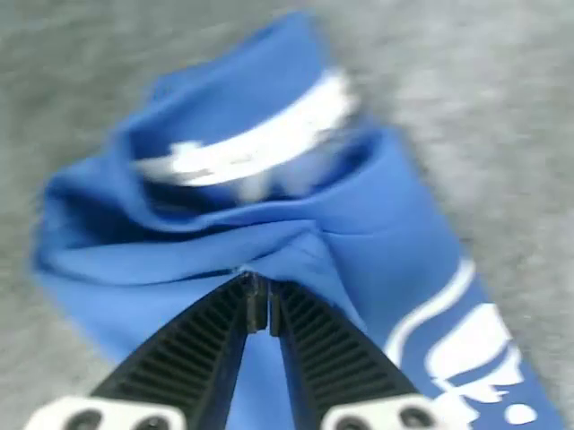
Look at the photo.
Which would the camera see as farther away: the surface at (163, 365) or the surface at (552, 166)? Use a full sentence.
Answer: Between the surface at (552, 166) and the surface at (163, 365), the one that lies farther from the camera is the surface at (552, 166).
Which would the camera see as farther away: the surface at (26, 53) or the surface at (481, 284)? Use a full sentence.
Answer: Between the surface at (481, 284) and the surface at (26, 53), the one that lies farther from the camera is the surface at (481, 284).
Which would the camera see as farther away: the surface at (429, 73) or the surface at (142, 391)? Use a full sentence.
Answer: Between the surface at (142, 391) and the surface at (429, 73), the one that lies farther from the camera is the surface at (429, 73).
What's the camera depth reading for the surface at (343, 254)? Use a full sentence.
Answer: Measured from the camera, the surface at (343, 254) is 0.122 m away.
